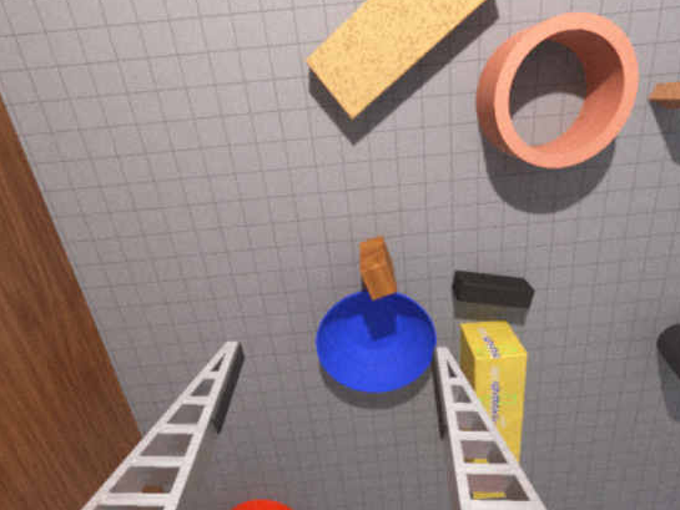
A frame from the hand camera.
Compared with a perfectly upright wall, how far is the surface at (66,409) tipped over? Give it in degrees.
0
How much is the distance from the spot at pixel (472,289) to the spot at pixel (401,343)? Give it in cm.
8.8
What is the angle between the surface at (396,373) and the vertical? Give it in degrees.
37
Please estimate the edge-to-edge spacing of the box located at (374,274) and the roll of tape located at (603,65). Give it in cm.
11.5
